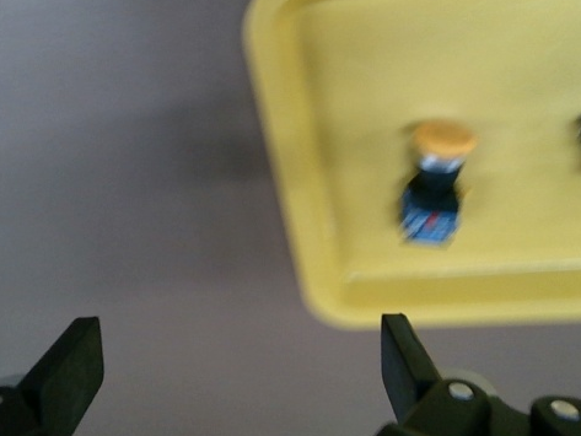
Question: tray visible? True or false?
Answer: True.

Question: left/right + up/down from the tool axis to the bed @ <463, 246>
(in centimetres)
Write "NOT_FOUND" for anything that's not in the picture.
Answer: NOT_FOUND

